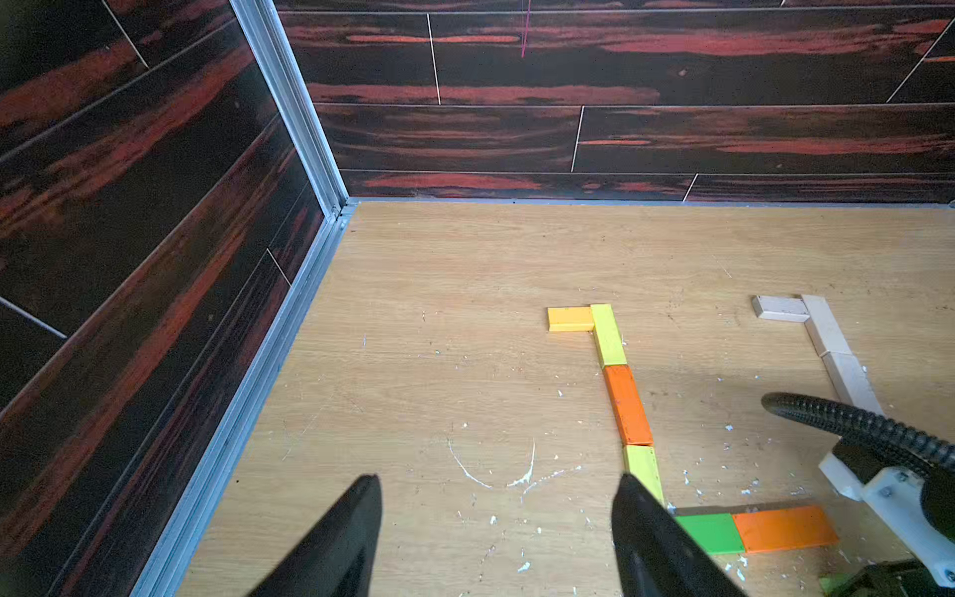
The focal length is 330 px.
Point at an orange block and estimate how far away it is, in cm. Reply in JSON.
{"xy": [628, 409], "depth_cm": 37.6}
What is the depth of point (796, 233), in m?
0.56
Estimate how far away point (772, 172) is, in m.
0.57
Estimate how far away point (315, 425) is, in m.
0.39
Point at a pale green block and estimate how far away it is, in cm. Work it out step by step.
Location: (605, 324)
Opposite edges: (601, 304), (614, 364)
Size in pixels = sqrt((614 - 601)^2 + (364 - 304)^2) = 61 px
Physical size: about 8.2 cm
Distance = focal length * physical size / size in pixels = 330 * 8.2 / 61 = 44.4 cm
